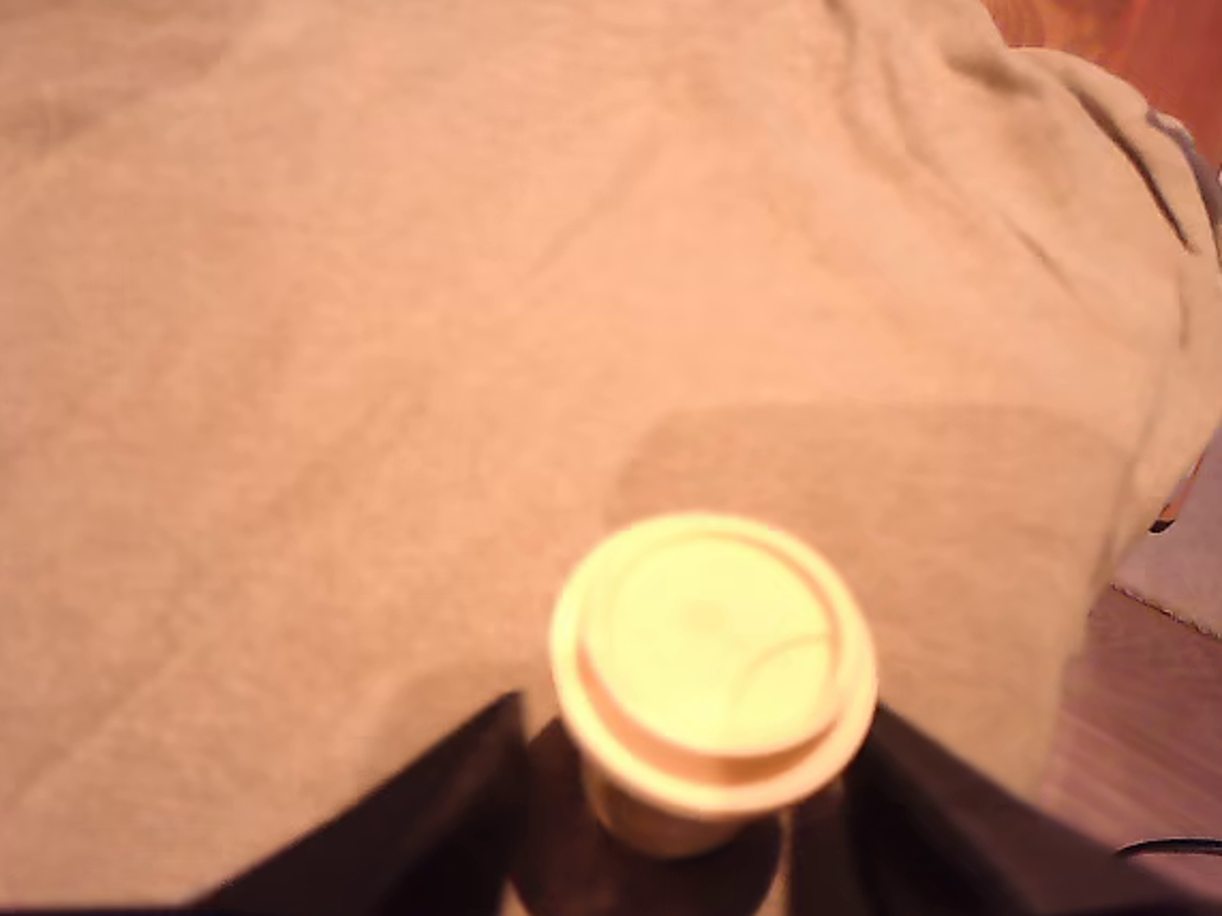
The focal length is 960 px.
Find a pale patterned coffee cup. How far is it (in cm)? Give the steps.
Pixel: (709, 640)
Endpoints: (633, 525), (776, 811)
Span in the image = √((776 - 633)² + (811 - 525)²) = 320 px
Real span ≈ 3.4 cm
Distance from the camera = focal length × real span / span in the image = 960 × 3.4 / 320 = 10.2 cm
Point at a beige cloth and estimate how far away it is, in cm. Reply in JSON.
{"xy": [367, 294], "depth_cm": 18.1}
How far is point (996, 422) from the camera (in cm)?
18.4
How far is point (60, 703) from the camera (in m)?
0.130
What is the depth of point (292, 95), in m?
0.212
